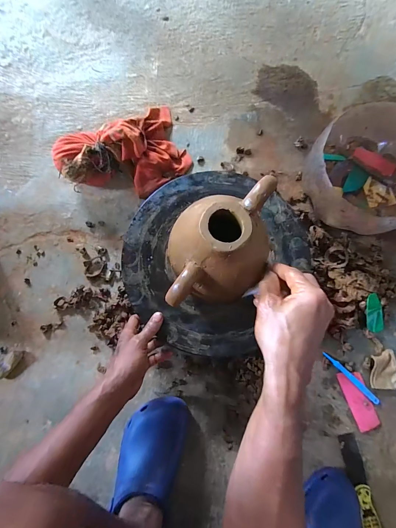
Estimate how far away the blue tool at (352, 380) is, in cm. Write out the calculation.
Edges: (325, 352), (379, 405)
True size across the line of sight ~ 15.3 cm
Size in pixels = sqrt((379 - 325)**2 + (405 - 352)**2) = 76 px
Focal length ~ 270 px
Depth = focal length * true size / size in pixels = 270 * 15.3 / 76 = 54.4 cm
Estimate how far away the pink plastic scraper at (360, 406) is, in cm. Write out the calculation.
Edges: (341, 373), (366, 432)
True size across the line of sight ~ 12.9 cm
Size in pixels = sqrt((366 - 341)**2 + (432 - 373)**2) = 64 px
Depth = focal length * true size / size in pixels = 270 * 12.9 / 64 = 54.4 cm
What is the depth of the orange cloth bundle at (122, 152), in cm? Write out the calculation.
Edges: (53, 164), (173, 125)
True size across the line of sight ~ 27.3 cm
Size in pixels = sqrt((173 - 53)**2 + (164 - 125)**2) = 126 px
Depth = focal length * true size / size in pixels = 270 * 27.3 / 126 = 58.5 cm
